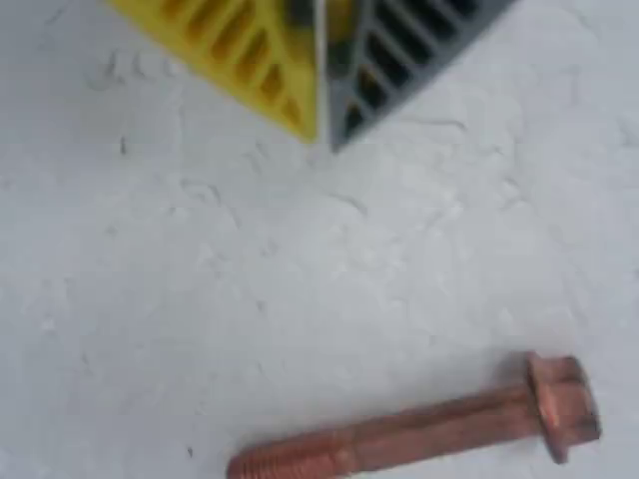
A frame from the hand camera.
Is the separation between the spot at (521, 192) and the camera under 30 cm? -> Yes
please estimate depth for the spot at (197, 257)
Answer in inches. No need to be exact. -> About 6 in from the camera.
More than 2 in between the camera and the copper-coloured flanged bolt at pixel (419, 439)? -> Yes
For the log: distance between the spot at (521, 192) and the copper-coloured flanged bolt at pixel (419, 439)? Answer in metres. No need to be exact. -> approx 0.08 m
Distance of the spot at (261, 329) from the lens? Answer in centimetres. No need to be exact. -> Roughly 15 cm from the viewpoint.
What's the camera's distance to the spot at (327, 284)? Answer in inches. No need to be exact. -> About 6 in.
